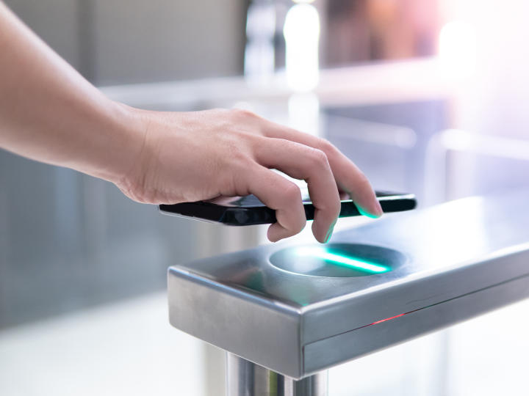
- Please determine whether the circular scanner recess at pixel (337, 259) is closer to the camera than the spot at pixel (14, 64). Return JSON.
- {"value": false}
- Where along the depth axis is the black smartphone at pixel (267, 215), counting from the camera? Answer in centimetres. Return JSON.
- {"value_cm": 60.9}
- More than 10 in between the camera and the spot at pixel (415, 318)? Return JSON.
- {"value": true}
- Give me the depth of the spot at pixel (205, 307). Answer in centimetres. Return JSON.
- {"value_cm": 59.9}
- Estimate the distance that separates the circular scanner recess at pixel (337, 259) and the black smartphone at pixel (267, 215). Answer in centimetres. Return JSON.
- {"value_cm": 6.9}
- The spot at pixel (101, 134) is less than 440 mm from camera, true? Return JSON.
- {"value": false}
